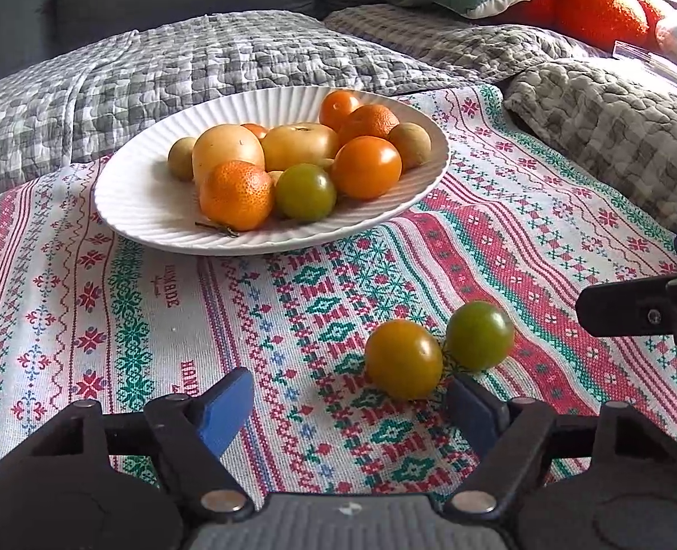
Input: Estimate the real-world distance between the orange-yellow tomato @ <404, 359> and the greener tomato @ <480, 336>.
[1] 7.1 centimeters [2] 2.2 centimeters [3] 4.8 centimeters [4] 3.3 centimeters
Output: 4
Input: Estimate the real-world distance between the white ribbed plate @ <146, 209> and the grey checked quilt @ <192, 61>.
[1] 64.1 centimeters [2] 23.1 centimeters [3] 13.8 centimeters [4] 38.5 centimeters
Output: 2
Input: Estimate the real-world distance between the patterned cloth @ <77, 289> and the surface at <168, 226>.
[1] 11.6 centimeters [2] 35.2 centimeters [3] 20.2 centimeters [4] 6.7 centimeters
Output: 4
